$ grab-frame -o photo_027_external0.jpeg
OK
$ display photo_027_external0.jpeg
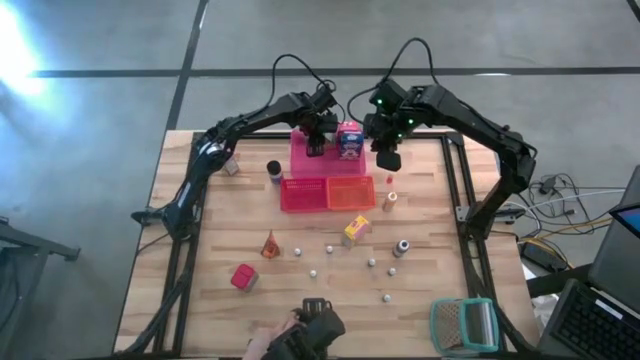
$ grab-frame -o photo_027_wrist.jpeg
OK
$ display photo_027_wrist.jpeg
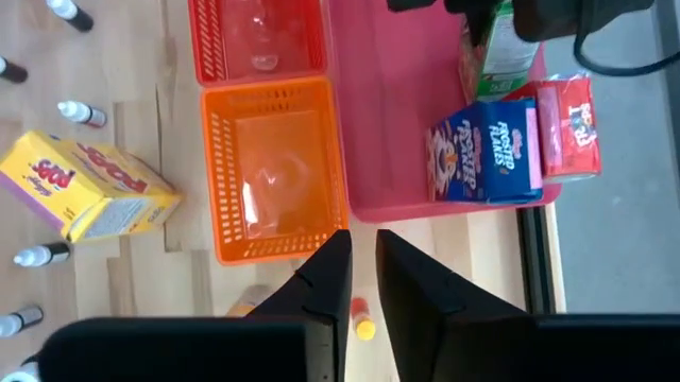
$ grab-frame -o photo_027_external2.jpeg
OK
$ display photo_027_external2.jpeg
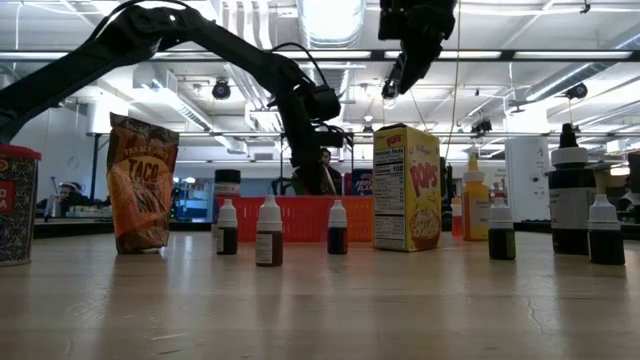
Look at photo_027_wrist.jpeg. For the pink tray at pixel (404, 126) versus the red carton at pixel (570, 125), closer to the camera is the red carton.
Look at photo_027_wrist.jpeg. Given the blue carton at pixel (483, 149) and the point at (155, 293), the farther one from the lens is the point at (155, 293).
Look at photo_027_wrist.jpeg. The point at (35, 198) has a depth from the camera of 217 millimetres.
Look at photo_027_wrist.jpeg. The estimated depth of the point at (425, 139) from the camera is 350 millimetres.
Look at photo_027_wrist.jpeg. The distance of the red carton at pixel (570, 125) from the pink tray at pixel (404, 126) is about 156 millimetres.
